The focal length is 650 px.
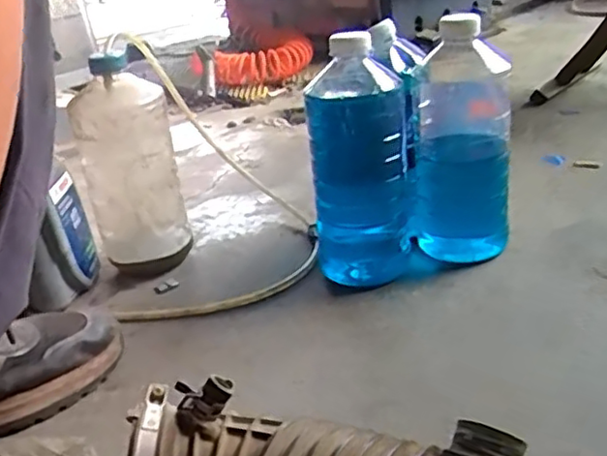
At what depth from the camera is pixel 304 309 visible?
0.675 metres

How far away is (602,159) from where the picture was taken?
0.929m

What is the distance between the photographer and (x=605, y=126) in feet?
3.361

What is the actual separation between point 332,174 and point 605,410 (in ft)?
1.121

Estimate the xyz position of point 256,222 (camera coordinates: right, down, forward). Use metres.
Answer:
(-0.065, -0.008, 0.894)

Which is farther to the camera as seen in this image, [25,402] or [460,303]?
[460,303]

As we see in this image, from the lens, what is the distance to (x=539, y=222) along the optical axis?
2.596 ft

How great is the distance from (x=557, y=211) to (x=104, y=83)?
21.70 inches

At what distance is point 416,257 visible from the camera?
2.409 feet

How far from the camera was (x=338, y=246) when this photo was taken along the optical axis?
0.711 meters

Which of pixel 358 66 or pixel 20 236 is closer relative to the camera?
pixel 20 236

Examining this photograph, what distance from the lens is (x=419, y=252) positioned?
739mm

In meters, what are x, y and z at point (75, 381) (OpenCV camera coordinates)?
(-0.203, 0.138, 0.585)

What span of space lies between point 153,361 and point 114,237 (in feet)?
0.659

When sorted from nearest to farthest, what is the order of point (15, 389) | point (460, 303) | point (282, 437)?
1. point (282, 437)
2. point (15, 389)
3. point (460, 303)

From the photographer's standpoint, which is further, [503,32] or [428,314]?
[503,32]

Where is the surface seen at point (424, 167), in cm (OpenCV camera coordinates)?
(13.1, -6.6, 70.7)

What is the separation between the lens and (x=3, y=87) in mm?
290

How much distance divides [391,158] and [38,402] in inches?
15.41

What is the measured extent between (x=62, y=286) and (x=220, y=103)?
0.805 m

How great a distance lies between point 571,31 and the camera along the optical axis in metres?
1.826

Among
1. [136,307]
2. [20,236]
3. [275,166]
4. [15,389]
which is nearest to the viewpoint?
[20,236]

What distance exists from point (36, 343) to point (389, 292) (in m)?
0.347
